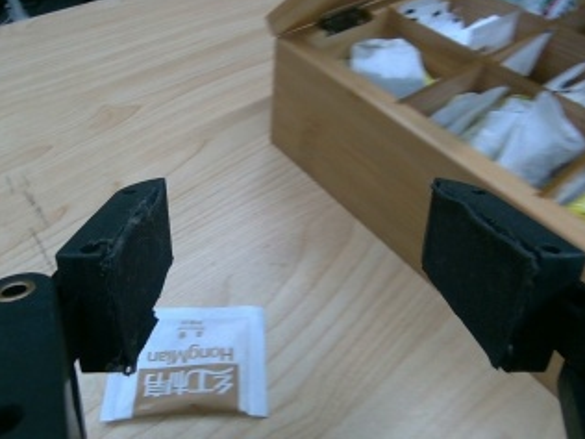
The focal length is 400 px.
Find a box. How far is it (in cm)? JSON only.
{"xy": [358, 137], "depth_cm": 20.1}
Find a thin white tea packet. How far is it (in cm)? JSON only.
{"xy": [200, 362], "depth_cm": 17.9}
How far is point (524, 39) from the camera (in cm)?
22.1
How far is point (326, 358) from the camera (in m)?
0.182
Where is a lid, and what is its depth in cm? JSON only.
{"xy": [304, 17], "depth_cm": 20.8}
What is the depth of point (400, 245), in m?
0.212
